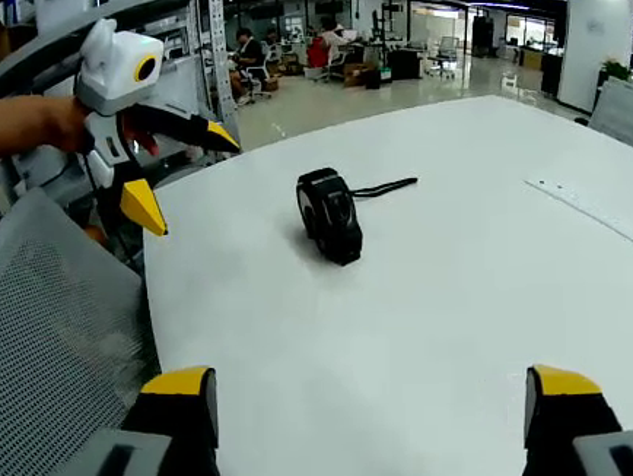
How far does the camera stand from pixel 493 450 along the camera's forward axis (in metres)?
0.156

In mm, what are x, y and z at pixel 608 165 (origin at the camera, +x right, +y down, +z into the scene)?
(661, -166, 455)

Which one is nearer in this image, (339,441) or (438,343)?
(339,441)

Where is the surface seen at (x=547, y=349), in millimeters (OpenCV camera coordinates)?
(201, 105, 206)

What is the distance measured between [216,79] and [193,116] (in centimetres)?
76.7

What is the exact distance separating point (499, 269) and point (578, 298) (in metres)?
0.100

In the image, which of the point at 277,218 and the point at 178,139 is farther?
the point at 277,218

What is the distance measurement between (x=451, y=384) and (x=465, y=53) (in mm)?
6611

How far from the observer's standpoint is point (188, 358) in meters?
0.263

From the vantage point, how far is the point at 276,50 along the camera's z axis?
525.9 centimetres

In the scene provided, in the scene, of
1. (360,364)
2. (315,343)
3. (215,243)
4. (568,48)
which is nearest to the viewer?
(360,364)

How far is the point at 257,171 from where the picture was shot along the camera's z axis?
0.559 meters

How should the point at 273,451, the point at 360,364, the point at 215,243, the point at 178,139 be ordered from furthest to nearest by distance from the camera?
the point at 215,243 → the point at 178,139 → the point at 360,364 → the point at 273,451

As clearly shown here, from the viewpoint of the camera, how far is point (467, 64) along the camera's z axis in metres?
4.722

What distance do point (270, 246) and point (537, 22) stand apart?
6863 millimetres

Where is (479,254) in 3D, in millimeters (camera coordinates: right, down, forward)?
(184, 21, 317)

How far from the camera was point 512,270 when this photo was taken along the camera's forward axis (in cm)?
28.8

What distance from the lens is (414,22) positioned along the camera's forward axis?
4809 millimetres

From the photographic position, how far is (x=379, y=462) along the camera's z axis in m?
0.172

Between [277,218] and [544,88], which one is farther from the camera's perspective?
[544,88]

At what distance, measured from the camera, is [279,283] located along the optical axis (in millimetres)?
328

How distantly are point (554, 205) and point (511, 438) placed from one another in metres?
0.371

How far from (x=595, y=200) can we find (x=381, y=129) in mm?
488
